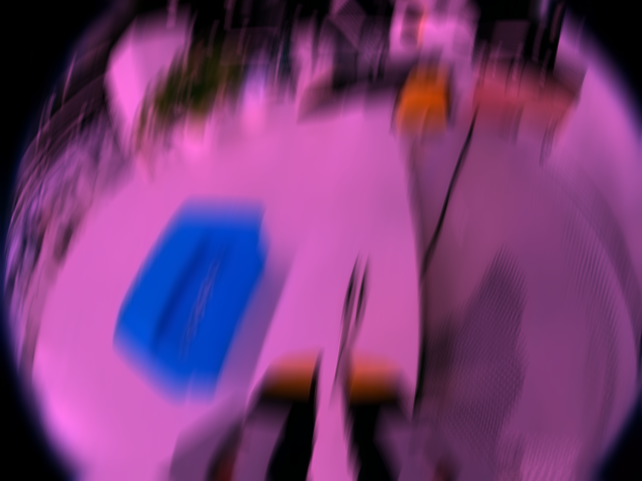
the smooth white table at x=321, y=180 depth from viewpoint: 31.4 centimeters
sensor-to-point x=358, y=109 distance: 58.9 centimeters
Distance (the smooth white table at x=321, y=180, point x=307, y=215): 8.4 centimeters
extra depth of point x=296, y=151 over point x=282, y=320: 19.8 centimeters
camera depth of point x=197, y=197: 32.0 centimeters
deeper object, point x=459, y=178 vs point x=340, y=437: Point x=459, y=178
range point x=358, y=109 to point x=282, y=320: 71.6 centimeters
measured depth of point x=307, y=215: 26.7 centimeters
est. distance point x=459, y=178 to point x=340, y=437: 30.9 centimeters
